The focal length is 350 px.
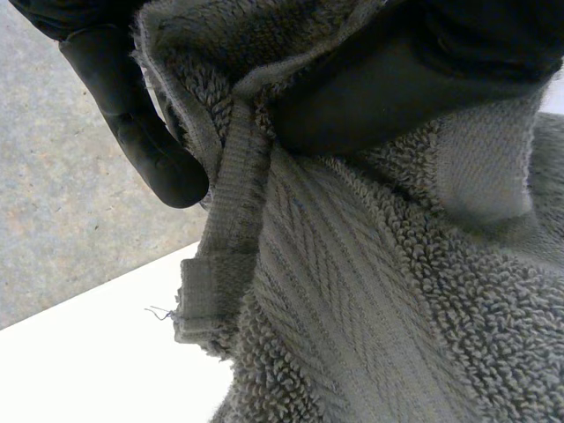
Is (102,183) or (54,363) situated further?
(102,183)

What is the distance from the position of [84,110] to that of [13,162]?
0.135m

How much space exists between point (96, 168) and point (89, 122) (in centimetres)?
7.8

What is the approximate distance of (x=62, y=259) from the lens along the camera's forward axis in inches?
23.30

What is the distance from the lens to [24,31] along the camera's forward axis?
20.78 inches

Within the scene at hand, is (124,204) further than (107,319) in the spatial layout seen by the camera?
Yes

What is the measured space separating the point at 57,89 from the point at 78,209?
0.652ft

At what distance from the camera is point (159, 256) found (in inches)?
26.26

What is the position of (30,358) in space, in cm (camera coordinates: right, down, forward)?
(-31.3, 17.8, 42.5)

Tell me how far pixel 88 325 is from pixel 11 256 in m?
0.216

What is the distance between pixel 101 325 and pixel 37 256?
22.4cm

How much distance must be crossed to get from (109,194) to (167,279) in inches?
7.89

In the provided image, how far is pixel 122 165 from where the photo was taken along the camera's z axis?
61.8 centimetres

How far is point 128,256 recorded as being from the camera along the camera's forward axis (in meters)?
0.641

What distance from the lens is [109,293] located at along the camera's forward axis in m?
0.570

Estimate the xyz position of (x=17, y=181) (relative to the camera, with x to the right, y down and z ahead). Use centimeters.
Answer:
(-42.6, -5.4, 54.9)

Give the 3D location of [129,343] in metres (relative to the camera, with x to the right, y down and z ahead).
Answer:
(-0.175, 0.147, 0.392)

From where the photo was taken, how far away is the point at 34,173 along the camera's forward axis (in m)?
0.559

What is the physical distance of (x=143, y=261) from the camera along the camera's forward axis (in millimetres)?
655

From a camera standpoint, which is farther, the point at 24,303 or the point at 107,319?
the point at 24,303

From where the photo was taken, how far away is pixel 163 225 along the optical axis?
0.664 metres
